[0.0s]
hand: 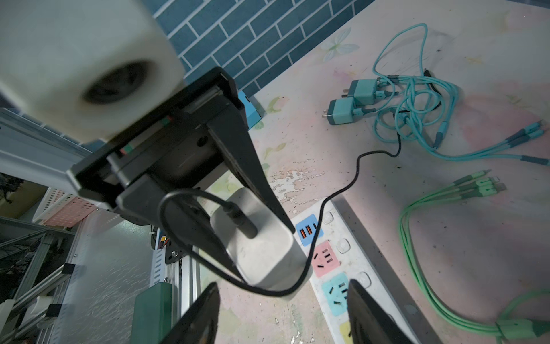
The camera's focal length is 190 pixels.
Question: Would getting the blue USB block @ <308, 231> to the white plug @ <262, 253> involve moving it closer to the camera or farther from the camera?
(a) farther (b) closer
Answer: b

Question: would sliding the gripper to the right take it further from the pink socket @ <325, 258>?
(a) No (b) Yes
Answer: a

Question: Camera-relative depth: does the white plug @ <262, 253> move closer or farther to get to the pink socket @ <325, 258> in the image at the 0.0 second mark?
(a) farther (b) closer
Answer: a

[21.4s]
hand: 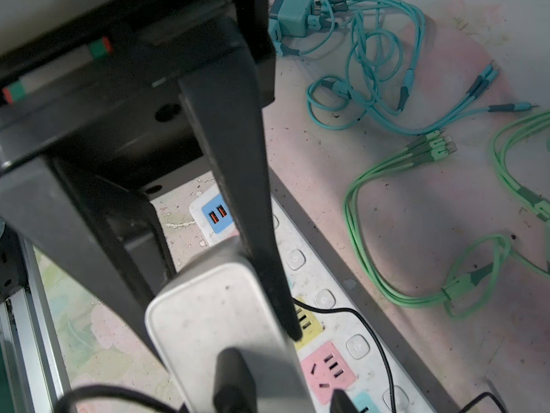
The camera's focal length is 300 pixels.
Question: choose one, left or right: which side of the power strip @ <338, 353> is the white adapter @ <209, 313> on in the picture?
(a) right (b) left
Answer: b

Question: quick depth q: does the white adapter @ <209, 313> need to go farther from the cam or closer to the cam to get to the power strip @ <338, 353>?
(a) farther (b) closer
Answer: a

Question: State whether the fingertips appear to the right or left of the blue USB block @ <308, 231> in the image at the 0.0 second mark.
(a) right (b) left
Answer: b

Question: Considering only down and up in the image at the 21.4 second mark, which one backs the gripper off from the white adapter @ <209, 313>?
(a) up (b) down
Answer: b

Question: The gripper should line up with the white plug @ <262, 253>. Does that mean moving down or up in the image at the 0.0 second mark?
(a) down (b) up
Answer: b

